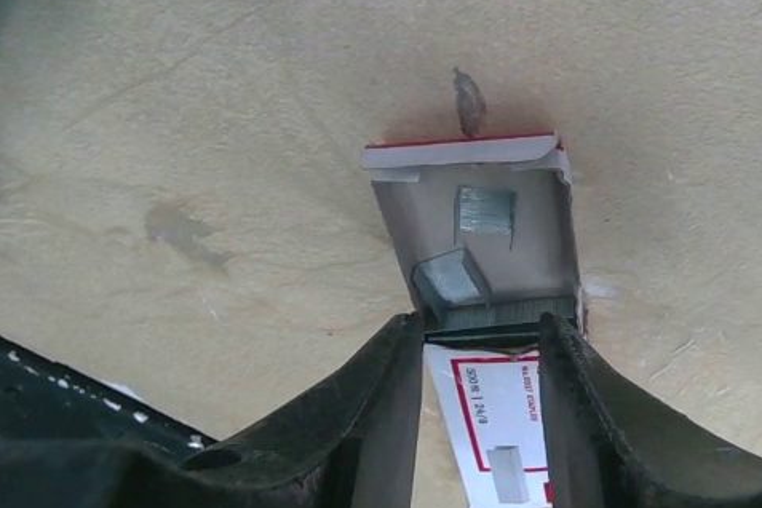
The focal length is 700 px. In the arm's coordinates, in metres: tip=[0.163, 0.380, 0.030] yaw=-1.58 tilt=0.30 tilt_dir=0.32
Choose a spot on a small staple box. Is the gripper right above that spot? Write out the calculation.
Small staple box: pixel (497, 448)
Going straight down, the gripper lands at: (481, 328)
Error right in the picture ≈ 0.004 m
Error up in the picture ≈ -0.040 m
Picture right, in the arm's axes = (cos(yaw), sin(yaw)) = (cos(-1.58), sin(-1.58)) = (-0.009, -1.000)
Picture up, in the arm's axes = (-sin(yaw), cos(yaw)) = (1.000, -0.009)
Move = error right × picture right + error up × picture up = 0.004 × (-0.009, -1.000) + (-0.040) × (1.000, -0.009) = (-0.040, -0.004) m
Target = tip + move = (0.163, 0.380) + (-0.040, -0.004) = (0.123, 0.376) m
Distance to move = √((-0.040)² + (-0.004)²) = 0.040 m
Lined up (within 0.02 m)? 0.040 ≥ 0.02, so no
